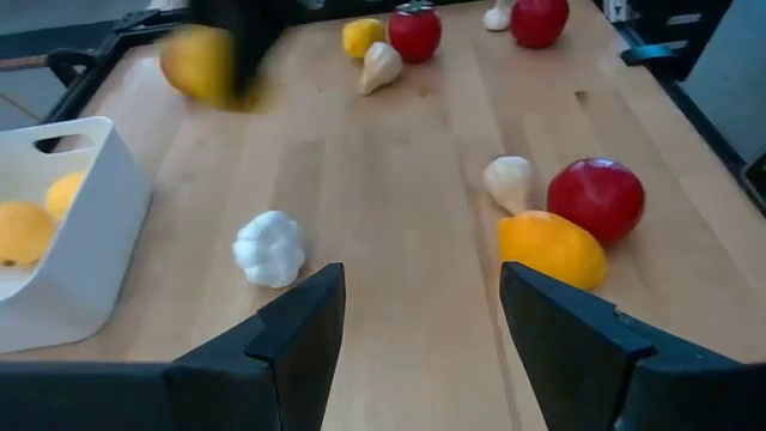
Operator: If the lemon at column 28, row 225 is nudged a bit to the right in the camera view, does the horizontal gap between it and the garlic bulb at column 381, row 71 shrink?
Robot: Yes.
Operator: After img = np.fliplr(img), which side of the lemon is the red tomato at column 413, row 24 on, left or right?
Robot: Left.
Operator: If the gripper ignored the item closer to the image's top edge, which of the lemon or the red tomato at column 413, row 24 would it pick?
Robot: The lemon.
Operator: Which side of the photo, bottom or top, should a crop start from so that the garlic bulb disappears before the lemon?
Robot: Top.
